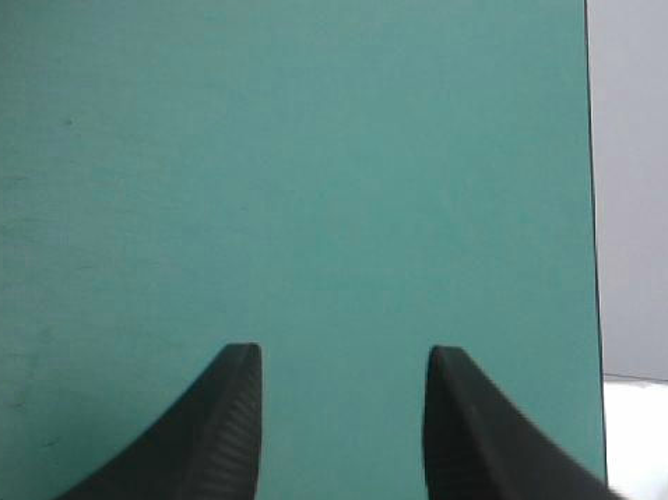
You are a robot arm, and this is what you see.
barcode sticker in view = 0.
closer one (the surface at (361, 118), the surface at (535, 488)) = The surface at (535, 488).
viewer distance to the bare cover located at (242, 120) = 391 mm.
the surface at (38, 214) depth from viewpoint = 341 mm.
